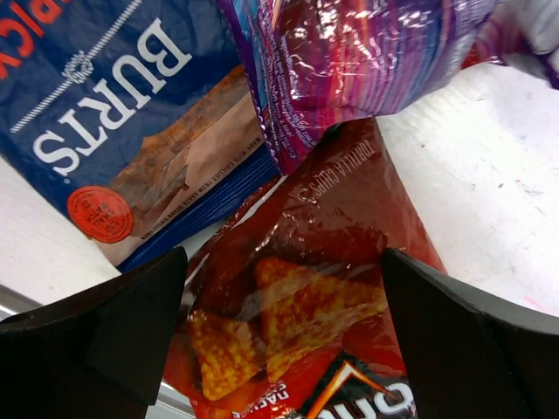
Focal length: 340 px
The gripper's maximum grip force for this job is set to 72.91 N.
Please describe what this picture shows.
The picture shows a dark blue Burts bag, a shiny purple packet and a red tortilla chips bag on a white surface, with two dark gripper fingers at the lower edges.
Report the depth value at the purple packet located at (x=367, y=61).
9.8 cm.
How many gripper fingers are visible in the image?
Two gripper fingers.
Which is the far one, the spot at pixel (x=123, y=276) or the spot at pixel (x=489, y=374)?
The spot at pixel (x=123, y=276).
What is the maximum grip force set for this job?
The maximum grip force is set to 72.91 N.
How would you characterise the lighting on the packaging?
Bright, with glossy reflections.
